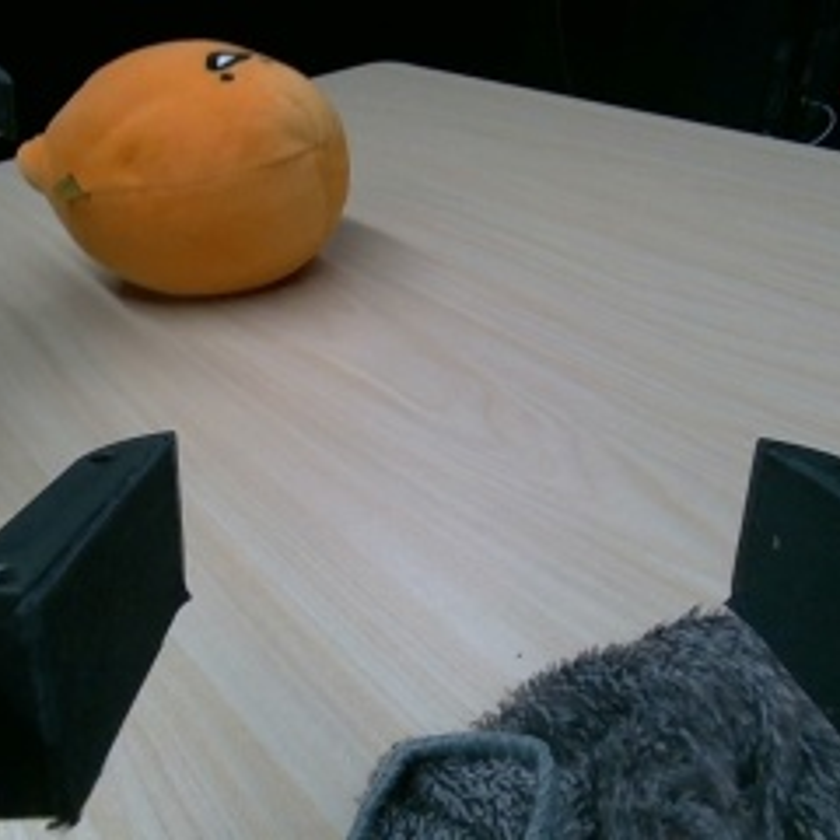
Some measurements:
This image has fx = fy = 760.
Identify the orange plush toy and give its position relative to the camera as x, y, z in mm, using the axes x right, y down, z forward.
(-82, -107, 317)
